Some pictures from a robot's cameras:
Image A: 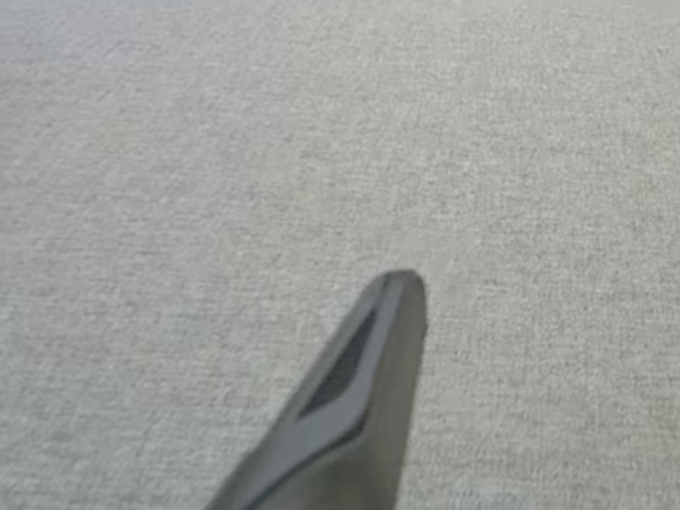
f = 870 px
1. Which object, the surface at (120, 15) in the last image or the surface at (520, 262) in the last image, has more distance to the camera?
surface at (120, 15) in the last image
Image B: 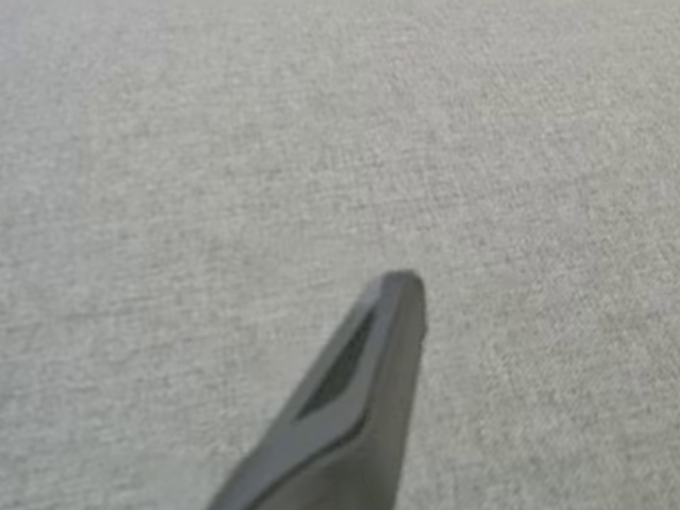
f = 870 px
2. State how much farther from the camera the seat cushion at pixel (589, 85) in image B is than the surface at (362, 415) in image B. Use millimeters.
135
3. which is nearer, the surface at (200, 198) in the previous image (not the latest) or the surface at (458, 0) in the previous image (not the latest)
surface at (200, 198) in the previous image (not the latest)
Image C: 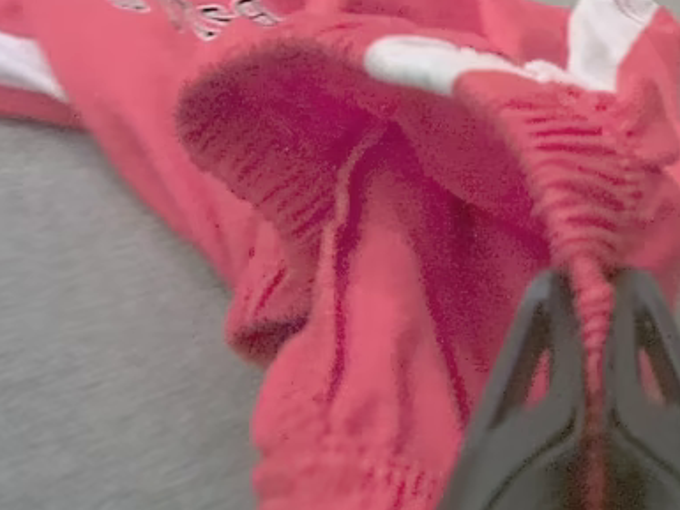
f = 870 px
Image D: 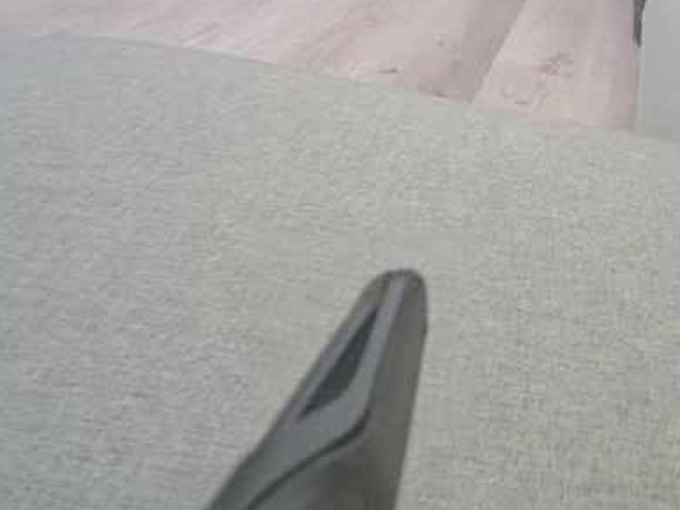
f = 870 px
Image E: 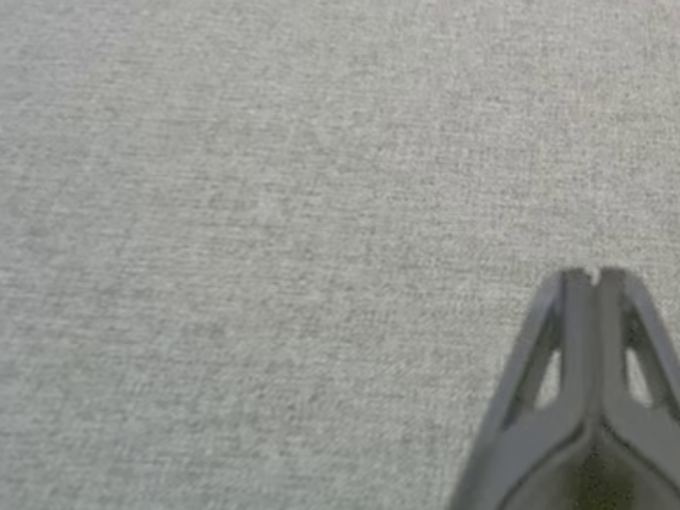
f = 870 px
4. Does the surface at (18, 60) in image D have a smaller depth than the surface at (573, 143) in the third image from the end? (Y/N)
N
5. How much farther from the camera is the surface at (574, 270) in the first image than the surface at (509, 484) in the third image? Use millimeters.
148
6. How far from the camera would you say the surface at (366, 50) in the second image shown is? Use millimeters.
250
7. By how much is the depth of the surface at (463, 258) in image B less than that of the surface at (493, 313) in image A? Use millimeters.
41
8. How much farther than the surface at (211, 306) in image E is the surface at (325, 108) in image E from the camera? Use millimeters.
37
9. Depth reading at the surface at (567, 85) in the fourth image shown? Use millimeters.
1497
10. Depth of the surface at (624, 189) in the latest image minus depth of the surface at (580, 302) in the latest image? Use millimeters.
88
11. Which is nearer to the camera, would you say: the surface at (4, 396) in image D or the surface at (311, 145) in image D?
surface at (4, 396) in image D
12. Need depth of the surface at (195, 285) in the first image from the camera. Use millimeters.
230
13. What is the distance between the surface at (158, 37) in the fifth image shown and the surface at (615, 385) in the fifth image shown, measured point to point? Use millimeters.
180
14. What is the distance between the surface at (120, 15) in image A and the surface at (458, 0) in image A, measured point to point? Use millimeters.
139
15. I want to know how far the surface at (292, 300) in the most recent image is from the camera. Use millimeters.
168
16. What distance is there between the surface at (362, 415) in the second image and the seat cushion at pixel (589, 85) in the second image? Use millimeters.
160
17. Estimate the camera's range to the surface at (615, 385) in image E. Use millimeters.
80
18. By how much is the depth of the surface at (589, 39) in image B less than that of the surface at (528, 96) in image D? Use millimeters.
1192
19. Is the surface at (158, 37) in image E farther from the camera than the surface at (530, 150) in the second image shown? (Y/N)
Y
